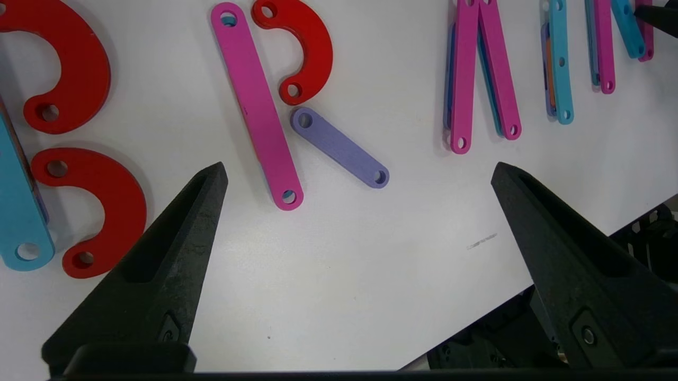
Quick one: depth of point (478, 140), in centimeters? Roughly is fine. 30 centimeters
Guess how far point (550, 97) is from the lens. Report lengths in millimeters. 329 millimeters
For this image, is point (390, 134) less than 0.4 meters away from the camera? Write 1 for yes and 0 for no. 1
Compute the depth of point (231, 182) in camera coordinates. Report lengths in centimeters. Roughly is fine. 22 centimeters
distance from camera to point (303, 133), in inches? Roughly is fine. 9 inches
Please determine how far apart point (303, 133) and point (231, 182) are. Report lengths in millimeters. 57 millimeters
